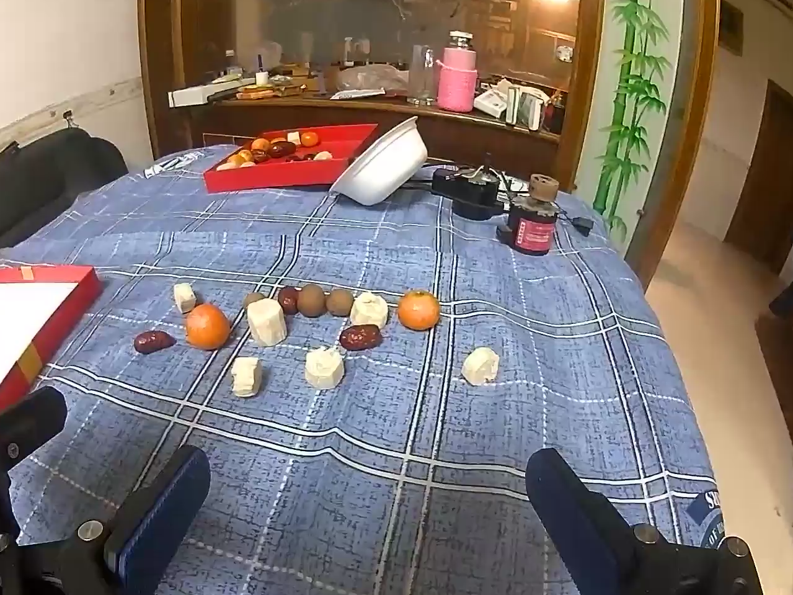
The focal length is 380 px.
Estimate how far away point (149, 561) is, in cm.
6.3
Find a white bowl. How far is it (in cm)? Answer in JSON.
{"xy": [397, 154], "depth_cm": 39.7}
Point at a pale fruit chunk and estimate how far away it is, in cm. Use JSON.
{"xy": [266, 322], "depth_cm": 26.9}
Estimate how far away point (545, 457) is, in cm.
9.2
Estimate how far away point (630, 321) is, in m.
0.280
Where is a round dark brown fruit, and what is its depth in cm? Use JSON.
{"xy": [339, 299], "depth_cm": 29.9}
